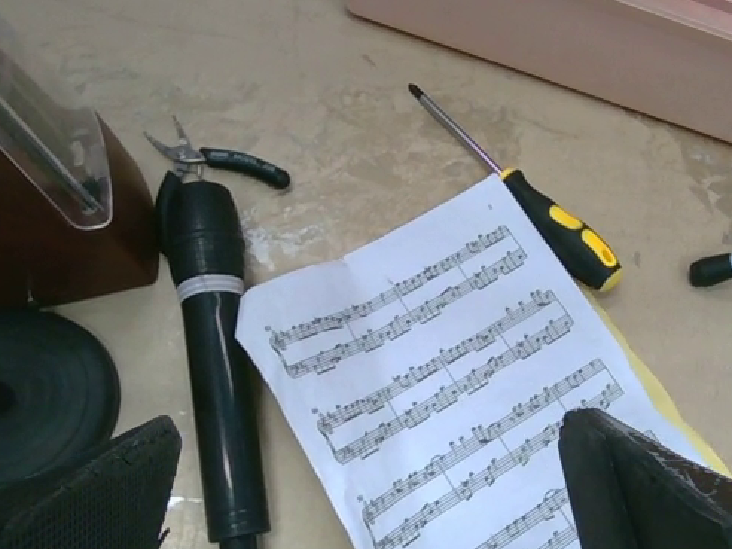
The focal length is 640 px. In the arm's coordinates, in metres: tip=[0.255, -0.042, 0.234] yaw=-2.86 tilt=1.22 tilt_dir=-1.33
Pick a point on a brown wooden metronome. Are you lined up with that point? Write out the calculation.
Brown wooden metronome: at (2, 161)
Spot straight below the gripper: (351, 508)
Gap right in the image ≈ -0.158 m
Gap up in the image ≈ 0.131 m
Image right, in the arm's axes = (cos(yaw), sin(yaw)) = (cos(-2.86), sin(-2.86)) = (-0.961, -0.278)
Image up, in the arm's axes = (-sin(yaw), cos(yaw)) = (0.278, -0.961)
Move = gap right × image right + gap up × image up = -0.158 × (-0.961, -0.278) + 0.131 × (0.278, -0.961) = (0.188, -0.082) m
Goal = tip + move = (0.255, -0.042) + (0.188, -0.082) = (0.443, -0.124) m
Length of the move = √(0.188² + (-0.082)²) = 0.205 m
Lined up (within 0.02 m)? 0.205 ≥ 0.02, so no
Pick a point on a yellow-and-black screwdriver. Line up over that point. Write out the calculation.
Yellow-and-black screwdriver: at (585, 253)
Spot straight below the gripper: (351, 508)
Gap right in the image ≈ 0.139 m
Gap up in the image ≈ 0.153 m
Image right, in the arm's axes = (cos(yaw), sin(yaw)) = (cos(-2.86), sin(-2.86)) = (-0.961, -0.278)
Image up, in the arm's axes = (-sin(yaw), cos(yaw)) = (0.278, -0.961)
Move = gap right × image right + gap up × image up = 0.139 × (-0.961, -0.278) + 0.153 × (0.278, -0.961) = (-0.091, -0.186) m
Goal = tip + move = (0.255, -0.042) + (-0.091, -0.186) = (0.164, -0.228) m
Length of the move = √((-0.091)² + (-0.186)²) = 0.207 m
Already lined up (within 0.02 m)? 0.207 ≥ 0.02, so no
